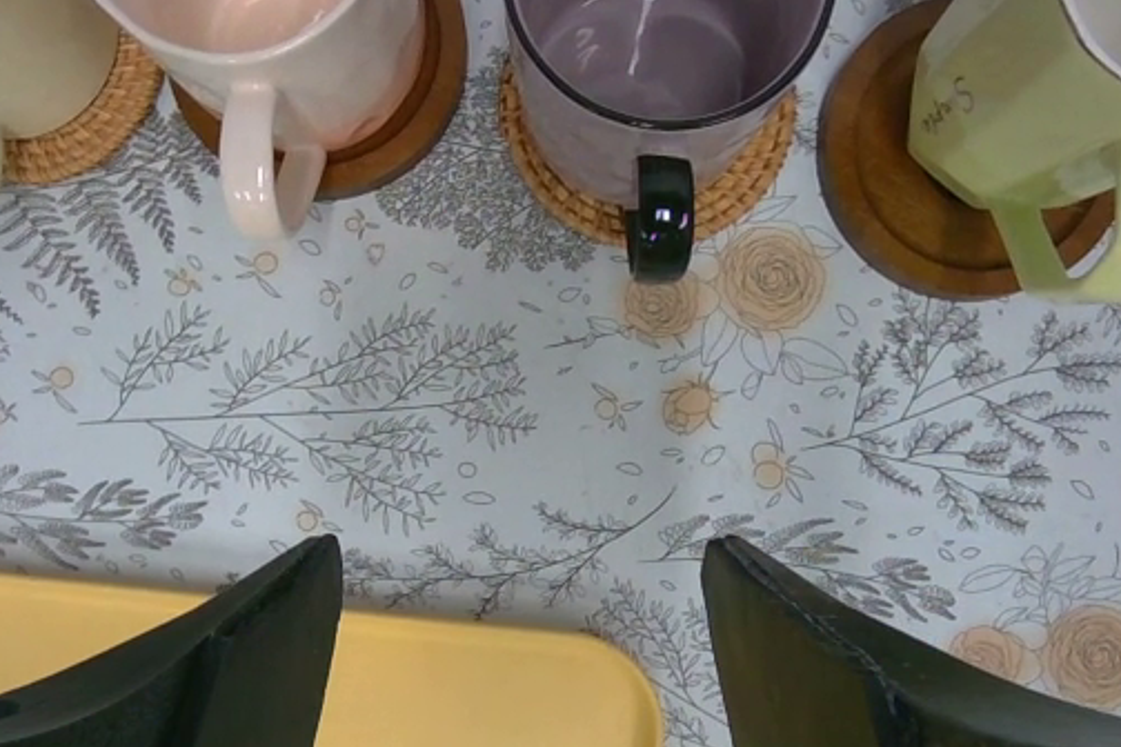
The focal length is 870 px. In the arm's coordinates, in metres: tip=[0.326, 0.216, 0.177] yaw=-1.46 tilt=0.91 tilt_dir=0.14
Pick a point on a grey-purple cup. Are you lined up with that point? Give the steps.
Grey-purple cup: pixel (663, 23)
Going straight down, the gripper lands at: (544, 518)
Error right in the picture ≈ 0.044 m
Error up in the picture ≈ 0.175 m
Picture right, in the arm's axes = (cos(yaw), sin(yaw)) = (cos(-1.46), sin(-1.46)) = (0.111, -0.994)
Picture up, in the arm's axes = (-sin(yaw), cos(yaw)) = (0.994, 0.111)
Move = error right × picture right + error up × picture up = 0.044 × (0.111, -0.994) + 0.175 × (0.994, 0.111) = (0.179, -0.024) m
Goal = tip + move = (0.326, 0.216) + (0.179, -0.024) = (0.505, 0.192) m
Length of the move = √(0.179² + (-0.024)²) = 0.181 m
Lined up (within 0.02 m)? 0.181 ≥ 0.02, so no
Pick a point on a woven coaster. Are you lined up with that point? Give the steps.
Woven coaster: pixel (737, 190)
Going straight down, the gripper lands at: (544, 518)
Error right in the picture ≈ 0.070 m
Error up in the picture ≈ 0.118 m
Picture right, in the arm's axes = (cos(yaw), sin(yaw)) = (cos(-1.46), sin(-1.46)) = (0.111, -0.994)
Picture up, in the arm's axes = (-sin(yaw), cos(yaw)) = (0.994, 0.111)
Move = error right × picture right + error up × picture up = 0.070 × (0.111, -0.994) + 0.118 × (0.994, 0.111) = (0.125, -0.056) m
Goal = tip + move = (0.326, 0.216) + (0.125, -0.056) = (0.451, 0.160) m
Length of the move = √(0.125² + (-0.056)²) = 0.137 m
Lined up (within 0.02 m)? 0.137 ≥ 0.02, so no
